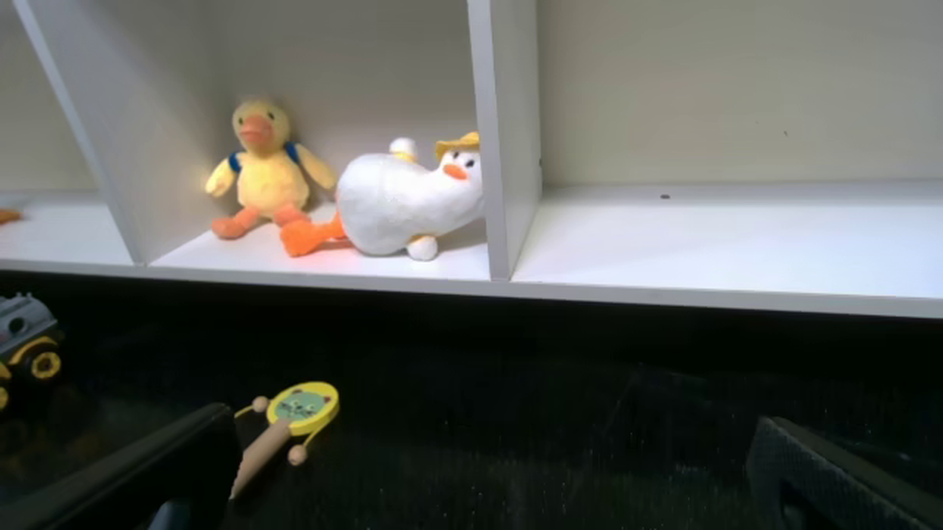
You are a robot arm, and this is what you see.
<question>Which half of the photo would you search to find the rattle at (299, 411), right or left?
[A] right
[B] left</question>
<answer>B</answer>
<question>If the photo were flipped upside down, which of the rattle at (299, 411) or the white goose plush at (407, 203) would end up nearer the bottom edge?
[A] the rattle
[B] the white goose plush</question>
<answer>B</answer>
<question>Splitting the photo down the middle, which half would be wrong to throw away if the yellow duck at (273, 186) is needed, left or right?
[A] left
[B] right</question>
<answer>A</answer>
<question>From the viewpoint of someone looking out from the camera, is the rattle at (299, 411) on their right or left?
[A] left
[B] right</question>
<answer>A</answer>
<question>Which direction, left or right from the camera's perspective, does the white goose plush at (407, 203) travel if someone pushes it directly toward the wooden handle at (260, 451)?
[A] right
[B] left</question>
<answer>B</answer>
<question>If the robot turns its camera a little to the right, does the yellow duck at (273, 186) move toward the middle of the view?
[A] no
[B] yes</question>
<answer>A</answer>
